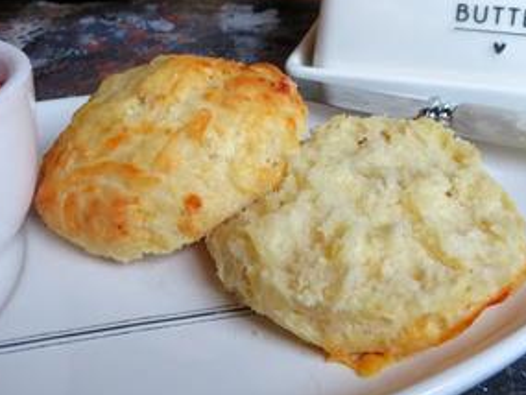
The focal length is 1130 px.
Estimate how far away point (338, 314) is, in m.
0.230
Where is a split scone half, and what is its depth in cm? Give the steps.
Location: (377, 242)
Edges: (218, 264), (521, 220)
Size in pixels = sqrt((521 - 218)**2 + (264 - 220)**2) = 306 px
Physical size ~ 6.6 cm
Depth = focal length * physical size / size in pixels = 1130 * 6.6 / 306 = 24.4 cm
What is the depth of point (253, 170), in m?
0.261
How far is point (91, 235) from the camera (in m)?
0.258
